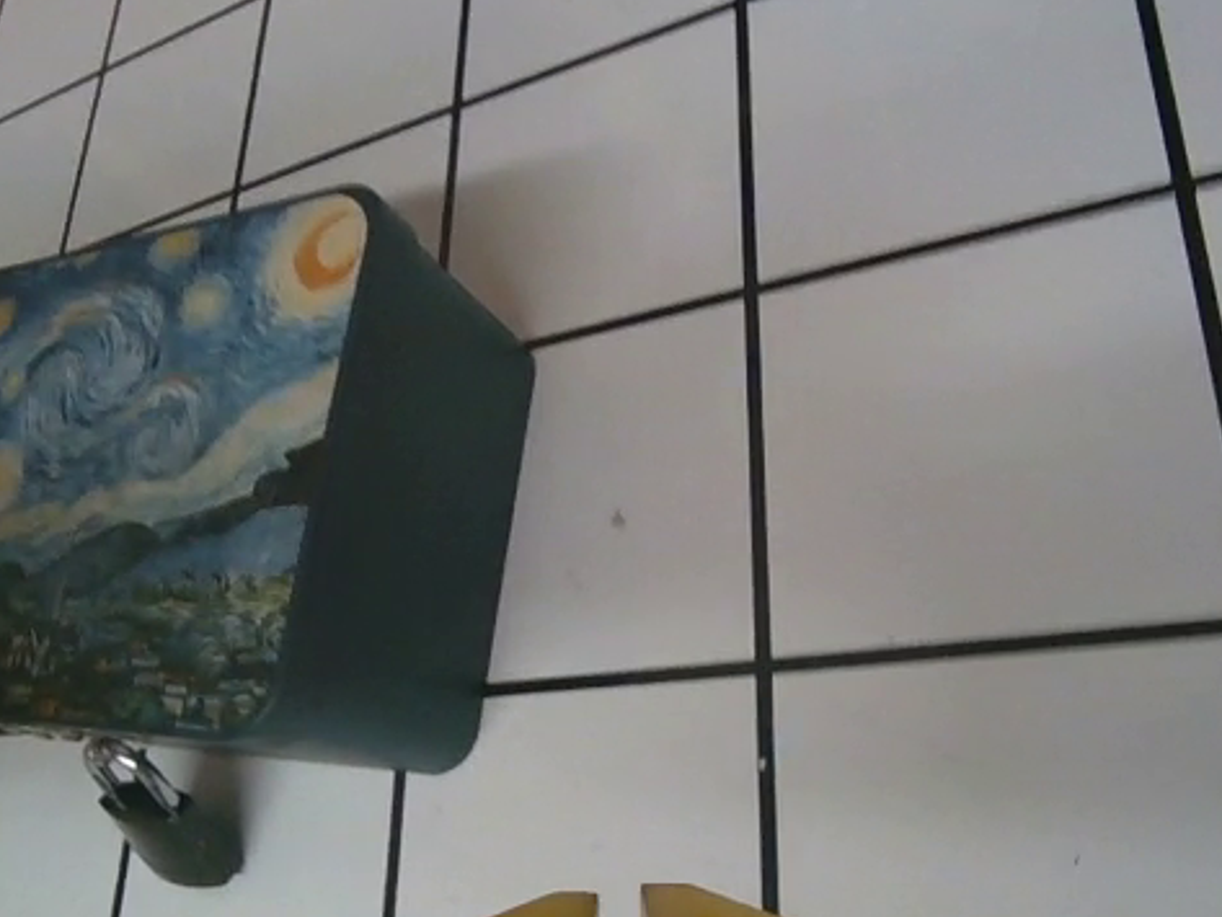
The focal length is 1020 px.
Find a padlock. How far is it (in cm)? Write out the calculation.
Location: (187, 843)
Edges: (83, 758), (230, 877)
Size in the image = √((230 - 83)² + (877 - 758)²) = 189 px
Physical size ≈ 5.0 cm
Distance = focal length · physical size / size in the image = 1020 · 5.0 / 189 = 27.0 cm
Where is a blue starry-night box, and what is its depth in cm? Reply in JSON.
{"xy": [192, 486], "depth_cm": 22.6}
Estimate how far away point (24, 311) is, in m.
0.280
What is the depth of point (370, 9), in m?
0.380
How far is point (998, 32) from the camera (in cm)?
25.6
